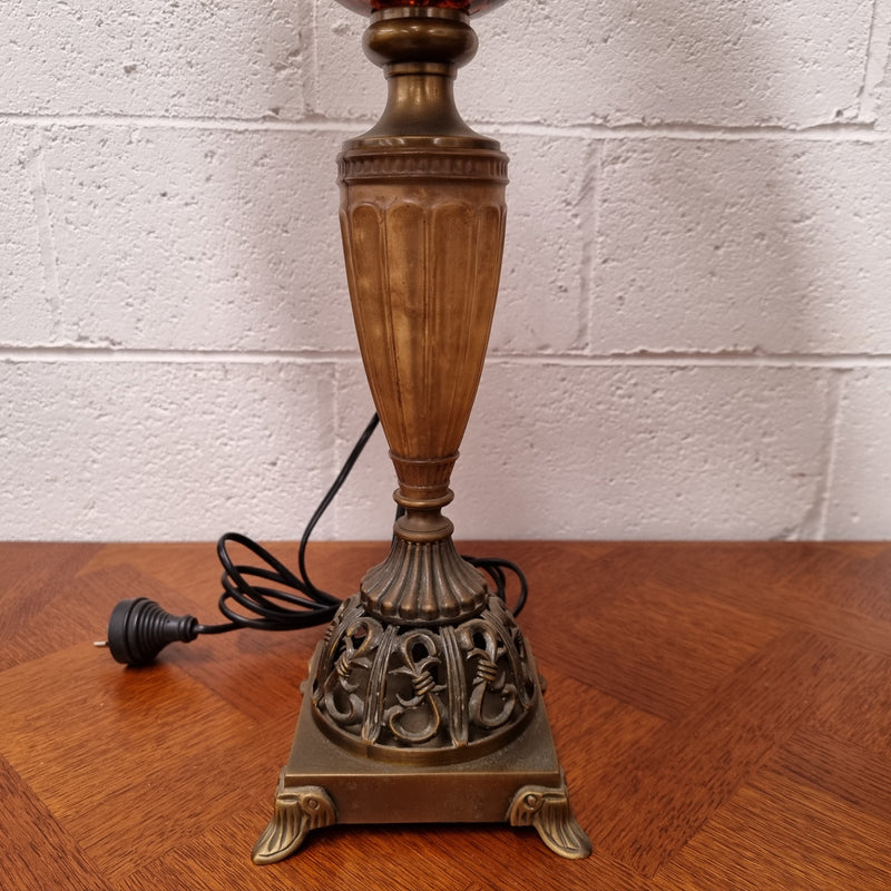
The longest side of the black electrical plug @ (145, 630) is approximately 2.7 in.
The breadth of the black electrical plug @ (145, 630) is about 1.7 in.
Tip to tip, the decorative scroll foot @ (293, 821) measures about 2.1 in.
The table lamp base @ (420, 790) is at a depth of 25.3 in.
At its longest, the fluted urn-shaped column @ (423, 296) measures roughly 12.6 in.
